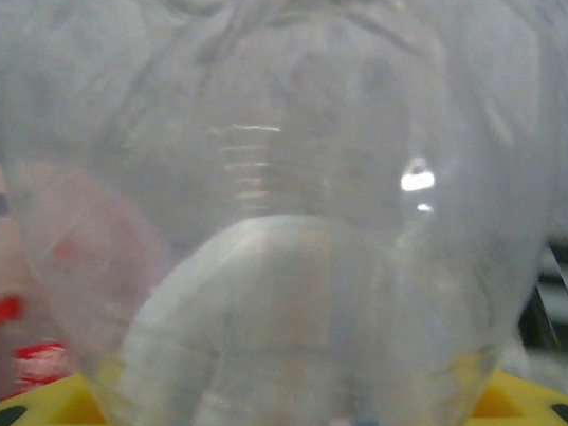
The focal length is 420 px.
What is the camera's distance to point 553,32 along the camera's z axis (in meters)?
0.46

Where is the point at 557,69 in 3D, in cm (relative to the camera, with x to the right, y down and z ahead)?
(32.8, -17.2, 49.4)

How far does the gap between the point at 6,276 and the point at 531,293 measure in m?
0.65

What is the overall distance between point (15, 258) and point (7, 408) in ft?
1.30

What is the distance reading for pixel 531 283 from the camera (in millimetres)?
575

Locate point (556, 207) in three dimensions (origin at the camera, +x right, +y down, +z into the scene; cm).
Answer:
(47.5, -0.9, 72.3)

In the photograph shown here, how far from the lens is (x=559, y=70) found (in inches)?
19.63

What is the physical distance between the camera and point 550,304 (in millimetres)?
567

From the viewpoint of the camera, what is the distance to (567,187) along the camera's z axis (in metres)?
0.68

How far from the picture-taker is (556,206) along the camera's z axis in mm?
720

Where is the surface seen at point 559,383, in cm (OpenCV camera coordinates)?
(35.4, 21.9, 53.5)

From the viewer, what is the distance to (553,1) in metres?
0.43

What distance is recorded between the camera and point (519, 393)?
6.6cm

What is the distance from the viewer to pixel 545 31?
1.483 ft
